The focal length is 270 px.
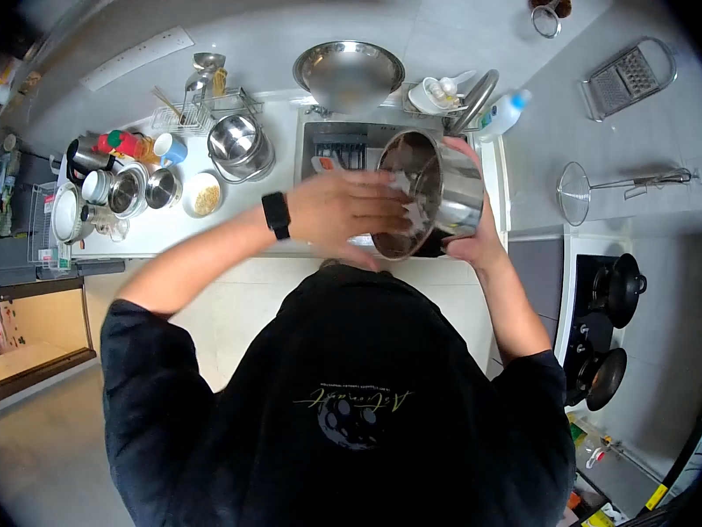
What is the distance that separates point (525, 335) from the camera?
325 millimetres

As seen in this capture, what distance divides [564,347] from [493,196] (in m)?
0.704

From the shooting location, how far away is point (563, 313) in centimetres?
84.4

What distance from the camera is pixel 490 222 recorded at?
0.905 feet

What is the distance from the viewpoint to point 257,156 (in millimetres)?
680

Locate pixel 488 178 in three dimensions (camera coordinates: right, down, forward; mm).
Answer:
(477, -291, 812)

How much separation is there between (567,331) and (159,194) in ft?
5.276

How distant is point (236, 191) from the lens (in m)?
0.770

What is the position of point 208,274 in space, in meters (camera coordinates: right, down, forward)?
(-0.171, 0.013, 0.292)

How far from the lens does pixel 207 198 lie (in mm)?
735

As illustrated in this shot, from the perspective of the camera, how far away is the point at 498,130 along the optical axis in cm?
70.0

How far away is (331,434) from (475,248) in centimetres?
21.5

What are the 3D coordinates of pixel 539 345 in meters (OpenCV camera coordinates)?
(0.286, 0.122, 0.322)

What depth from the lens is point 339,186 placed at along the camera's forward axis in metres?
0.295

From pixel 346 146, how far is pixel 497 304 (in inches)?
31.79

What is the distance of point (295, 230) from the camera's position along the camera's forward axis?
1.029 feet
